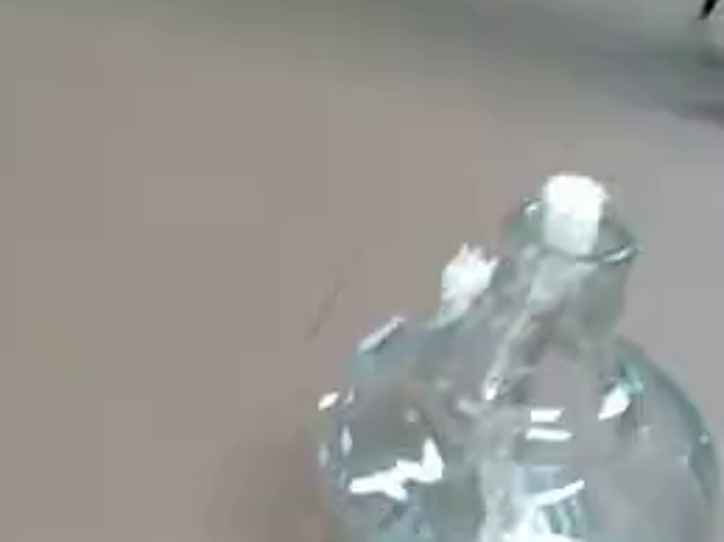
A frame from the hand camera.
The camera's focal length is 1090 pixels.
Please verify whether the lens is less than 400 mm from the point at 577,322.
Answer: Yes.
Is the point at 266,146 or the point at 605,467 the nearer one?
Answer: The point at 605,467.
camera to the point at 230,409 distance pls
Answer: ~275 mm.
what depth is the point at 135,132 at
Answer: ~393 mm.
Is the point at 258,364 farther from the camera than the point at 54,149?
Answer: No.
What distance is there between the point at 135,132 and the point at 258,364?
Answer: ~135 mm.
